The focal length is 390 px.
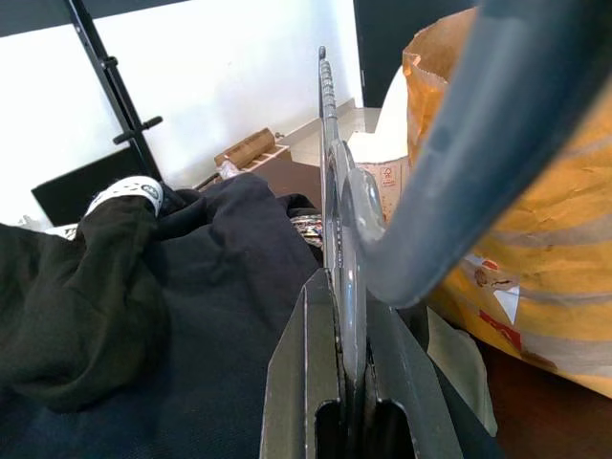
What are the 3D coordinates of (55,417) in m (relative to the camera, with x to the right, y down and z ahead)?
(-0.116, 0.089, 0.179)

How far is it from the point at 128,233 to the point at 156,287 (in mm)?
43

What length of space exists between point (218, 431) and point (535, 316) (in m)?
0.237

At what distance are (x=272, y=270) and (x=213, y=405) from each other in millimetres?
110

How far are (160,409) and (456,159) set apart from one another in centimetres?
18.4

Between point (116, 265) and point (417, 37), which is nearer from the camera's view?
point (116, 265)

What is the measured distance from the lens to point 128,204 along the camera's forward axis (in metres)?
0.272

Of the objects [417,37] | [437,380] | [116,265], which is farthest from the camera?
[417,37]

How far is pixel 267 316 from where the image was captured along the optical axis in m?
0.242

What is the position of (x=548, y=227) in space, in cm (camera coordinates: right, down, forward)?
(14.5, 0.2, 23.0)

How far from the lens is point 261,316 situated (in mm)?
242

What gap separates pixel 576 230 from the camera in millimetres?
222

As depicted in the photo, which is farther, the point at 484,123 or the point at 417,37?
the point at 417,37

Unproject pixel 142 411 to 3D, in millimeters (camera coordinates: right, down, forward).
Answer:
(-75, 86, 177)

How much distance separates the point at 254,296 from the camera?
0.837 ft

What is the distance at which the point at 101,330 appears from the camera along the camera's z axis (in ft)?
0.595

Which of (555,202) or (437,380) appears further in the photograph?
(555,202)

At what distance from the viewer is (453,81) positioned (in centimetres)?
4.8

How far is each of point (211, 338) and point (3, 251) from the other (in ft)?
0.406

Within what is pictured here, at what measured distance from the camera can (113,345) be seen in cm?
18.1

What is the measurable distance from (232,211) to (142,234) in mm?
96

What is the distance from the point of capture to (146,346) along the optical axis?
0.196 m

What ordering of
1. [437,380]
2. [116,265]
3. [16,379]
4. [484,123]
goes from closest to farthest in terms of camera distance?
[484,123] < [437,380] < [16,379] < [116,265]
